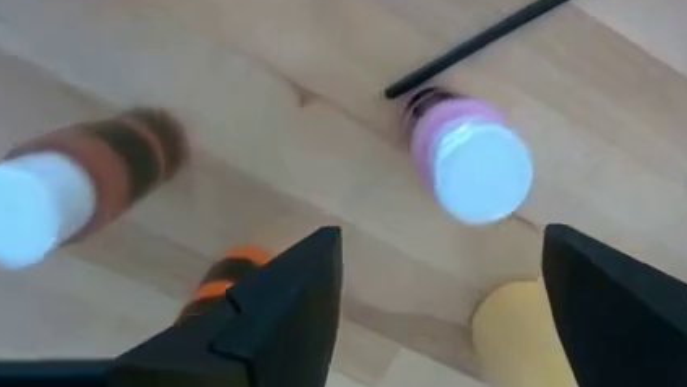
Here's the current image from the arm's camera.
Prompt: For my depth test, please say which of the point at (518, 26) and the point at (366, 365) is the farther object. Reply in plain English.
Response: The point at (366, 365) is further away.

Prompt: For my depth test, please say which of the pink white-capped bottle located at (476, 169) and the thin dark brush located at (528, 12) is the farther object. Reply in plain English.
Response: The thin dark brush is further away.

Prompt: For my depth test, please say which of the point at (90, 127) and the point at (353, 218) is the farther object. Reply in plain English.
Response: The point at (353, 218) is further away.

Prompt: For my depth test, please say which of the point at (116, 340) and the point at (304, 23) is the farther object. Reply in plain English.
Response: The point at (116, 340) is further away.

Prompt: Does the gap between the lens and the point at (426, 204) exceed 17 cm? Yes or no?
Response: Yes.

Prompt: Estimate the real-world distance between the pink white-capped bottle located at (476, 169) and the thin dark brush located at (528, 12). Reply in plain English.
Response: That's roughly 11.6 cm.

